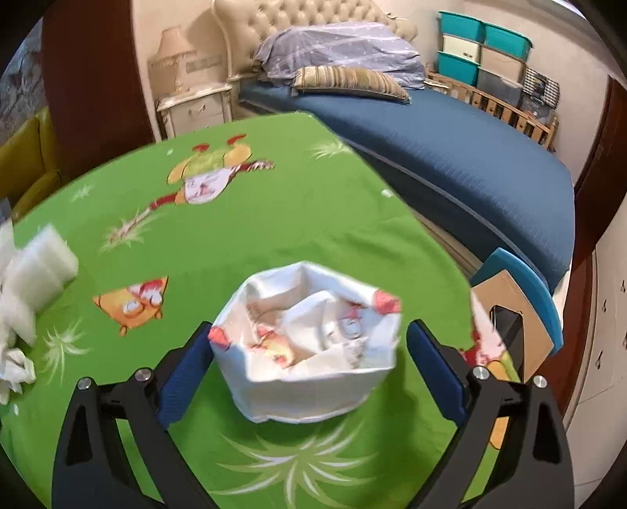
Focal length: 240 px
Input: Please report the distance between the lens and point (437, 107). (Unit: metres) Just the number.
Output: 1.004
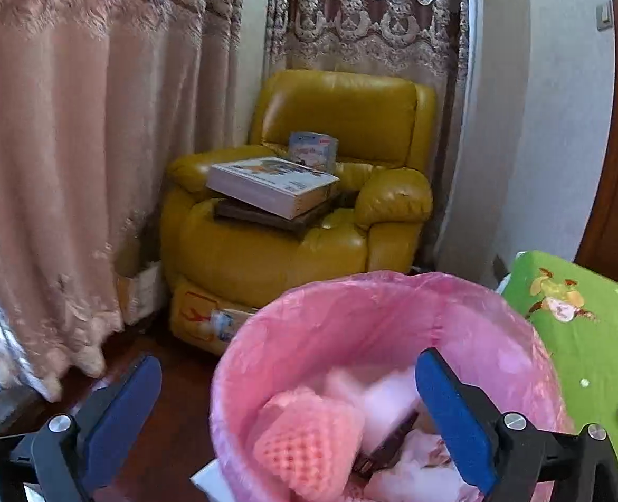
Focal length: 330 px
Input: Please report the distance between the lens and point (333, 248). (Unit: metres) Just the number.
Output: 0.905
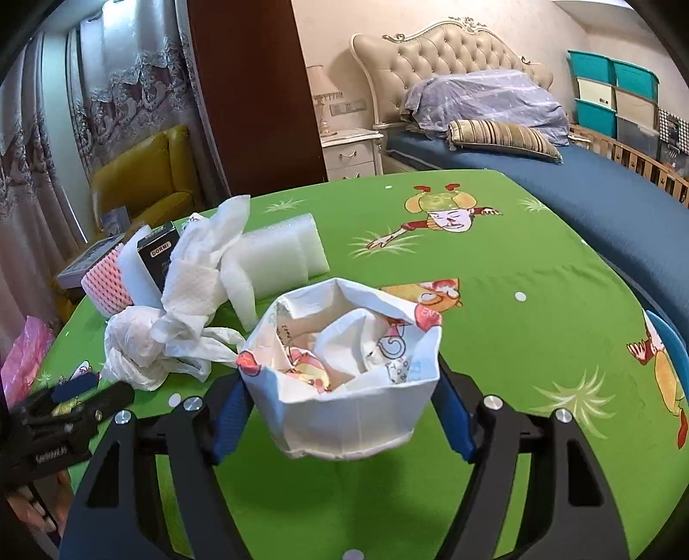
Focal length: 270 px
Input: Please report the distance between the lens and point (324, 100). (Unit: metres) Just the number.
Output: 1.489
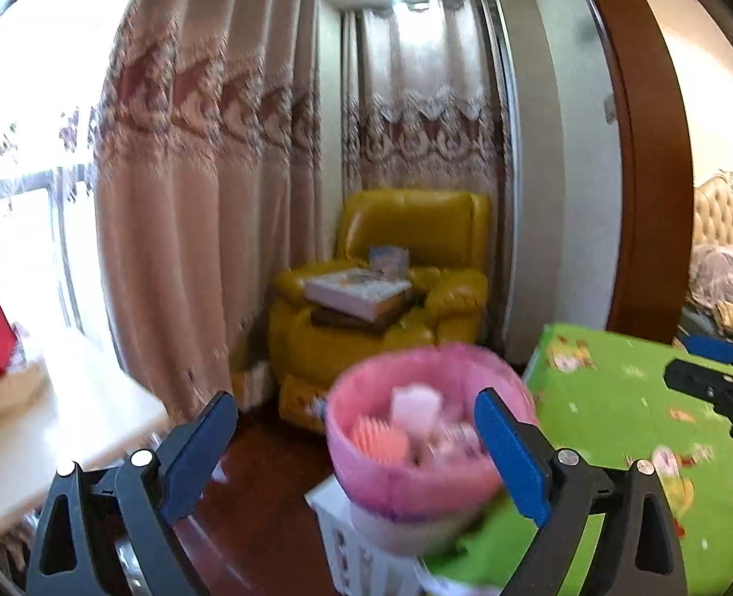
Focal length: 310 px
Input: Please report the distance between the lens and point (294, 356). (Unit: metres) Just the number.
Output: 1.198
